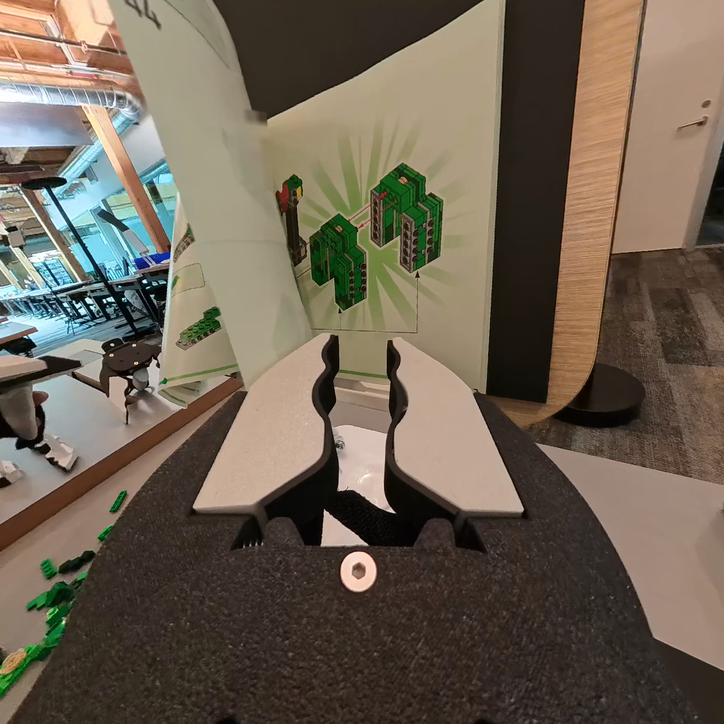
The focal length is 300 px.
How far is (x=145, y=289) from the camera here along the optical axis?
13.327 ft

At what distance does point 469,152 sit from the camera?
0.474 feet

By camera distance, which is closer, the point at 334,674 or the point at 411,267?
the point at 334,674

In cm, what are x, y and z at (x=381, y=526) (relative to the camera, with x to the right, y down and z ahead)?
(1.9, 15.5, 28.5)

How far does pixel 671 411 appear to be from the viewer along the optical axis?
1.147 meters

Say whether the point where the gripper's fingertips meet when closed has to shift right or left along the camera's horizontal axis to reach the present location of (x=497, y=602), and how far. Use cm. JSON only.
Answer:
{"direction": "right", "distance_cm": 2.0}

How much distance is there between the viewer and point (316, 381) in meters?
0.097

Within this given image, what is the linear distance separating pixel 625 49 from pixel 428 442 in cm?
16.3

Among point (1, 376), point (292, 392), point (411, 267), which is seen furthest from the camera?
point (1, 376)

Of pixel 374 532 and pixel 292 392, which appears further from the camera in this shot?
pixel 374 532

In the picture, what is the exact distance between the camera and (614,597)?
5.0 cm

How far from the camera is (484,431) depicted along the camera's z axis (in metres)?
0.080

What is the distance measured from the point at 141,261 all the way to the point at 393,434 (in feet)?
13.694

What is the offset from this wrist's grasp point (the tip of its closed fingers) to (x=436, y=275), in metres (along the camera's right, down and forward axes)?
(0.040, -0.037, 0.022)

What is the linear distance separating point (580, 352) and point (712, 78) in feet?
11.680

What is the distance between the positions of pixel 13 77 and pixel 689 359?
5.929 m

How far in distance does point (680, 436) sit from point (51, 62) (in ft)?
20.923

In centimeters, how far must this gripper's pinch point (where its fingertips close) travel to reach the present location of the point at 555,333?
9.1

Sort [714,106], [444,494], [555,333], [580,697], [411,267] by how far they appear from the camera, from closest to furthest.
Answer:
[580,697], [444,494], [555,333], [411,267], [714,106]

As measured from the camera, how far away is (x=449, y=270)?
6.33 inches

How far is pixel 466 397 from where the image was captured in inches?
3.61

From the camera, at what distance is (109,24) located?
9.947 feet

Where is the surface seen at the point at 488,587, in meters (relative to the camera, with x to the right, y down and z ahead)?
(0.020, 0.035, 0.048)

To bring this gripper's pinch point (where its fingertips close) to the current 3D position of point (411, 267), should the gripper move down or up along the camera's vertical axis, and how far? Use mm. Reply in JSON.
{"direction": "up", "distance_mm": 43}

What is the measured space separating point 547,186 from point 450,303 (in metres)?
0.064

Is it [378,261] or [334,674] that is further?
[378,261]

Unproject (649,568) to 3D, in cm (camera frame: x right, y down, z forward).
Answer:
(21.0, 15.0, 22.2)
